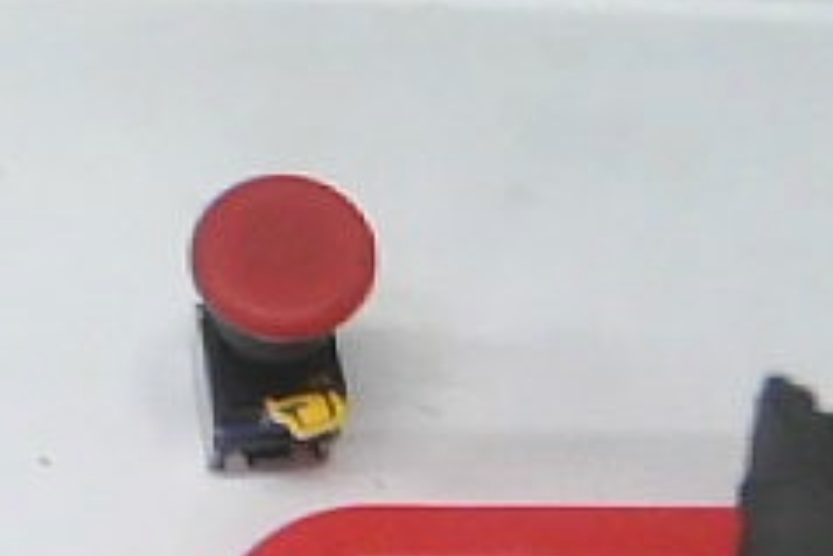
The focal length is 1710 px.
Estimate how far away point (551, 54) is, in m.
0.48
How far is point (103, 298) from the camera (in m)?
0.42
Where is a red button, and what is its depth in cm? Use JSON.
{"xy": [278, 246], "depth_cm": 35.1}
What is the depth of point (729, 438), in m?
0.41
